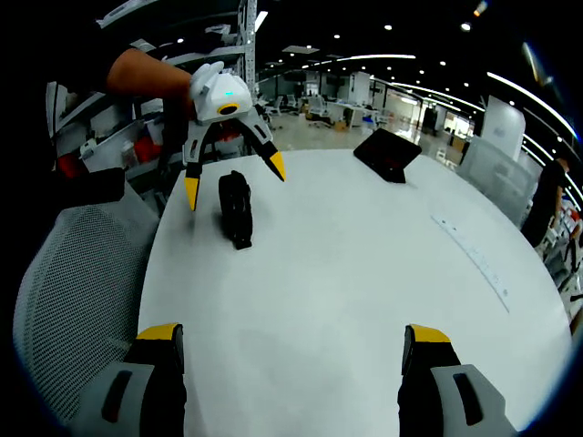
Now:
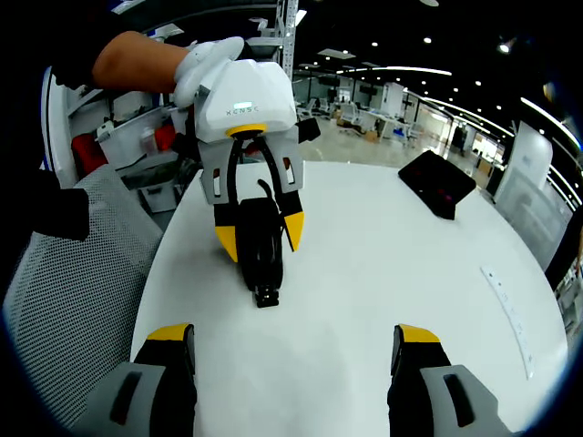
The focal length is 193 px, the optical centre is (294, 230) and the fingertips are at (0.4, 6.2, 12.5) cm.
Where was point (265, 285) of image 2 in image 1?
[242, 237]
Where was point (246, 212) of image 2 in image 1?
[226, 181]
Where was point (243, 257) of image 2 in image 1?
[225, 212]
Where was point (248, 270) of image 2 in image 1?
[228, 222]
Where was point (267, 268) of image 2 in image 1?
[240, 217]
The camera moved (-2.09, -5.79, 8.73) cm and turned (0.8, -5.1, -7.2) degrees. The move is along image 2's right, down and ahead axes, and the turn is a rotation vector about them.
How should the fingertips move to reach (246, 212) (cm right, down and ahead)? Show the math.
In image 1: (226, 181)
Lens distortion: too large to triangulate
Depth by eye ≈ 18.5 cm
Right of the camera = (x - centre x) · depth / focal length = (246 - 294) · 18.5 / 193 = -4.6 cm
Down from the camera = (y - centre y) · depth / focal length = (212 - 230) · 18.5 / 193 = -1.7 cm
From the fingertips = (right, down, depth) - fingertips = (-4.6, -1.7, 18.5) - (0.4, 6.2, 12.5) = (-5.0, -7.9, 6.0) cm
Would closing now pinch that exact spot? no
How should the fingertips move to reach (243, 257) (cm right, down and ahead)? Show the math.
In image 1: (225, 212)
Lens distortion: small
Without the rotation = (225, 212) rotated by (-0.8, 5.1, 7.2) degrees = (246, 208)
Shift in y = 208 - 257 = -49 px
Pixels from centre = 208 - 230 = -22 px
Depth = (focal length · move down - pixels from centre · move ahead) / shift = (193 · (-5.79) - (-22) · 8.73) / (-49) = (-1117.47 - (-192.06)) / (-49) = -925.41 / (-49) = 18.9 cm
Right of the camera = (x - centre x) · depth / focal length = (243 - 294) · 18.9 / 193 = -5.0 cm
Down from the camera = (y - centre y) · depth / focal length = (257 - 230) · 18.9 / 193 = 2.6 cm
From the fingertips = (right, down, depth) - fingertips = (-5.0, 2.6, 18.9) - (0.4, 6.2, 12.5) = (-5.4, -3.6, 6.4) cm
Would closing now pinch that exact spot? no
